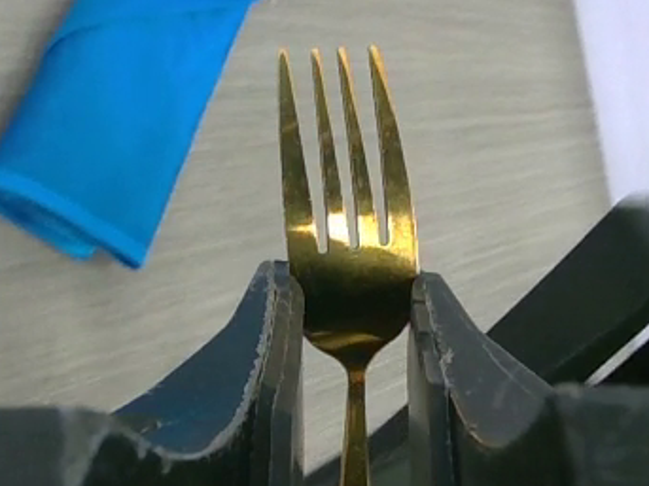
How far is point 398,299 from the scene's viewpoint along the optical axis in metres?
0.140

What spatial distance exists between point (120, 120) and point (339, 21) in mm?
198

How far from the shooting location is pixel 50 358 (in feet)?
1.126

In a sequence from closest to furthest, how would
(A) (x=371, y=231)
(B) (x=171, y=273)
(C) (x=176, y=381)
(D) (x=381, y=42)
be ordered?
(C) (x=176, y=381) < (A) (x=371, y=231) < (B) (x=171, y=273) < (D) (x=381, y=42)

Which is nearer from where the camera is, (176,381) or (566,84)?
(176,381)

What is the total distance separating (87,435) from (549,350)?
0.464 ft

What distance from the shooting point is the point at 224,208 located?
415 mm

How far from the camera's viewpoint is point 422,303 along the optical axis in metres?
0.125

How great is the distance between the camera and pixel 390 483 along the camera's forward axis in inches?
7.62

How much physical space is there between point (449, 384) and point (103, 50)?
1.011 feet

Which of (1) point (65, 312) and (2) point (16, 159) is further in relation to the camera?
(1) point (65, 312)

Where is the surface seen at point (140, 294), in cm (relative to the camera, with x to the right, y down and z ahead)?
(-9.0, 2.5, 37.6)

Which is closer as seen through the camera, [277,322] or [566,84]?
[277,322]

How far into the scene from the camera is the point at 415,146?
1.752 feet

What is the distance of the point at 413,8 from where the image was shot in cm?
55.0

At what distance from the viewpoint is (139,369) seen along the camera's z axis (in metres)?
0.372

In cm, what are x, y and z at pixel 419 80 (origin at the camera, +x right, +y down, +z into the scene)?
(7.1, -12.2, 54.6)

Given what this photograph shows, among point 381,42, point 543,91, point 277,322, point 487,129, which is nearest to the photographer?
point 277,322

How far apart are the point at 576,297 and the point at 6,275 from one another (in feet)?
0.845

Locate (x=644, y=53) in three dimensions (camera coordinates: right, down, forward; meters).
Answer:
(0.329, -0.194, 0.732)

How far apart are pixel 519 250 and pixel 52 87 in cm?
40.5

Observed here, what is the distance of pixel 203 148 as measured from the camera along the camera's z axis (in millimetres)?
409

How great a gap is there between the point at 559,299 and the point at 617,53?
0.672 m
